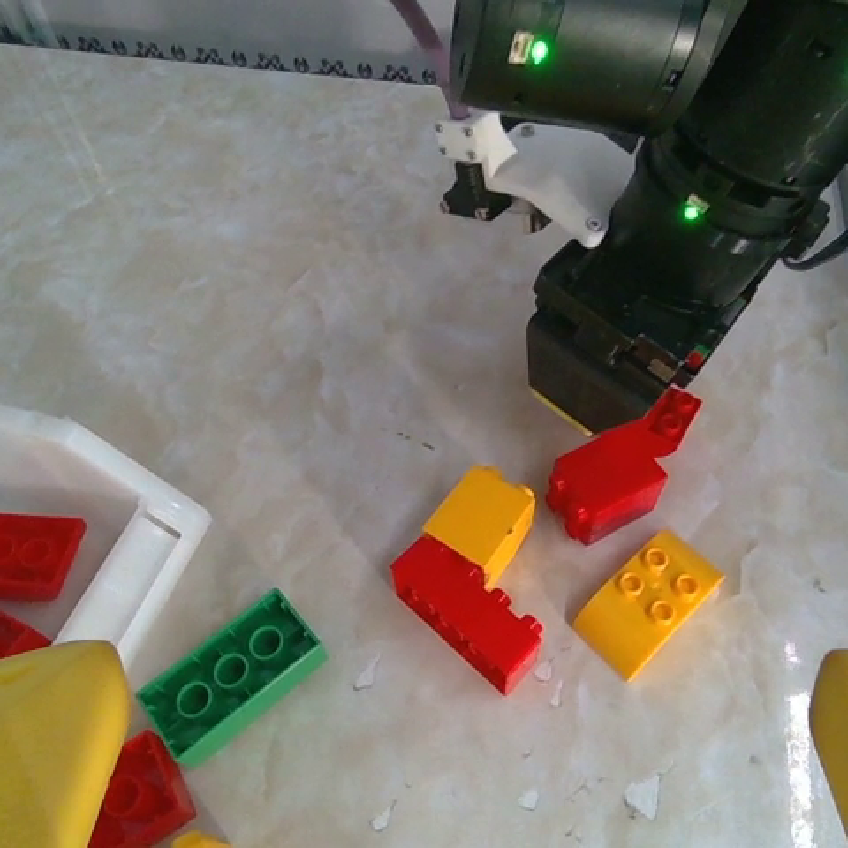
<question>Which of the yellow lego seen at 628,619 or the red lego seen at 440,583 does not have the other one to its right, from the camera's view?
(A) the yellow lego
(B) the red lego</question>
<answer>(A) the yellow lego</answer>
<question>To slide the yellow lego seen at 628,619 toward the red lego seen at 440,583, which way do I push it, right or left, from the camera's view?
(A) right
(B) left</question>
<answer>(B) left</answer>
